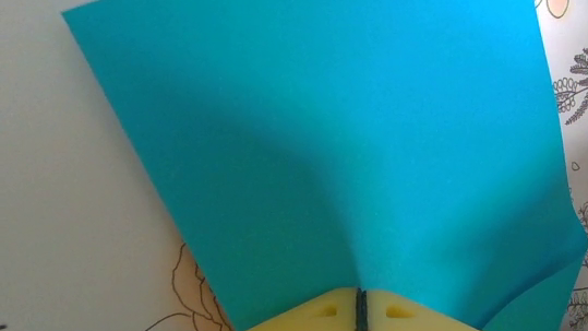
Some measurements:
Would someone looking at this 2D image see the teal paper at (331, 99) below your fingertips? No.
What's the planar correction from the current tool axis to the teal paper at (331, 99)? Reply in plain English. Move 0.2 inches left and 1.8 inches up to align with the teal paper at (331, 99).
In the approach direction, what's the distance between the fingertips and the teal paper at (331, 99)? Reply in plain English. Looks like 0.5 inches.
